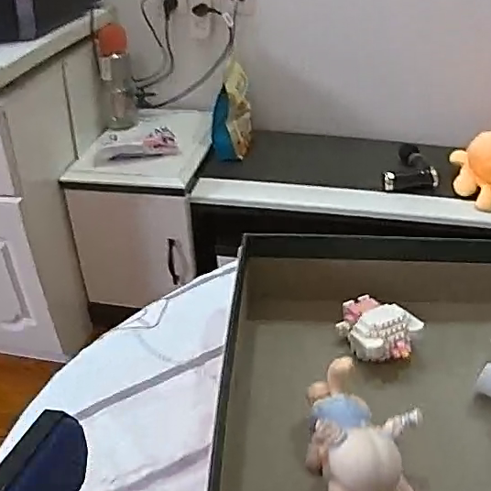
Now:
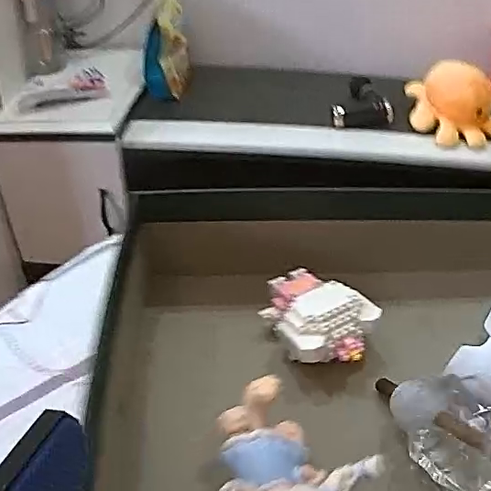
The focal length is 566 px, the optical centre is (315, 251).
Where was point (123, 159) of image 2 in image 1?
[191, 213]
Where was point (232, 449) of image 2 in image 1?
[318, 407]
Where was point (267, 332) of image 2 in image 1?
[340, 338]
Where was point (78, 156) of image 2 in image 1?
[149, 207]
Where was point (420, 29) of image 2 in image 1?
[465, 100]
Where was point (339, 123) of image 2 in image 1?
[389, 187]
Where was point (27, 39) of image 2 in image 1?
[102, 96]
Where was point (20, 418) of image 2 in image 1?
[153, 392]
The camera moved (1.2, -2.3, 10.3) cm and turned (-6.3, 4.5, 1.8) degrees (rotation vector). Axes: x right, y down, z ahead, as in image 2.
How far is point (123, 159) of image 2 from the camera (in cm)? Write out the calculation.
In image 1: (191, 213)
Lens distortion: too large to triangulate
Depth: about 103.5 cm
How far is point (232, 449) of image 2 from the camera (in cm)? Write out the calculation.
In image 1: (318, 407)
Lens distortion: too large to triangulate
Depth: about 19.7 cm
